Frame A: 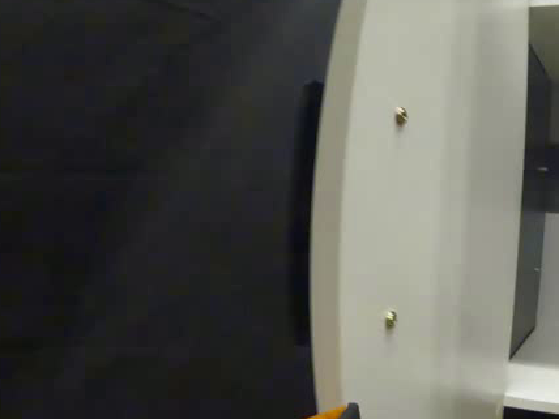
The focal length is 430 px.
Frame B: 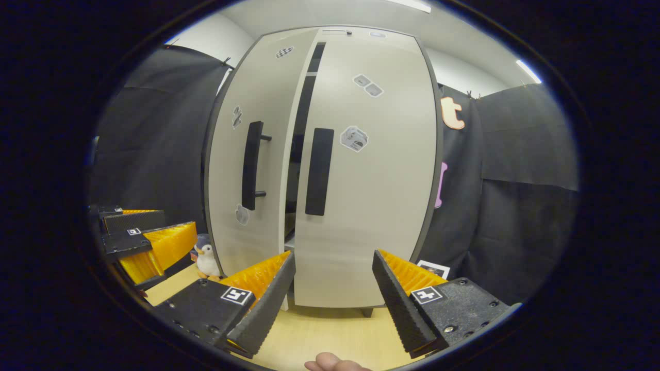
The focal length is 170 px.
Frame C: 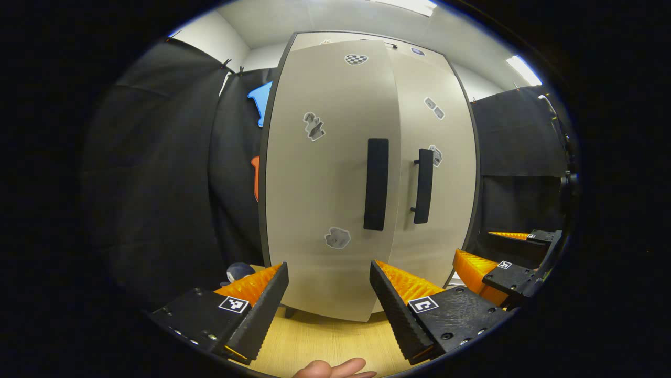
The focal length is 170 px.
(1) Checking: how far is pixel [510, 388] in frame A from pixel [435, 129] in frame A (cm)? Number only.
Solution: 32.8
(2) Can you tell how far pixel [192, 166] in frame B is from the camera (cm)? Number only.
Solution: 53.2
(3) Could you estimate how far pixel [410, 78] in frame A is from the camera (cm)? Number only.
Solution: 17.9
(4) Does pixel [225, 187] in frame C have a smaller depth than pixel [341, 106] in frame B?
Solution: Nope
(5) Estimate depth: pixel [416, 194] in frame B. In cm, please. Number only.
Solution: 24.5
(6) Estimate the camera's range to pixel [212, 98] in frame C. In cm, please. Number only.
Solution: 37.8
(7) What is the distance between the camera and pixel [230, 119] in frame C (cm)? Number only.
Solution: 46.1
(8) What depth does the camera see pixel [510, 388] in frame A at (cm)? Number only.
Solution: 34.3
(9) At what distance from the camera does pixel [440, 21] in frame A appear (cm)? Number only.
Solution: 19.6
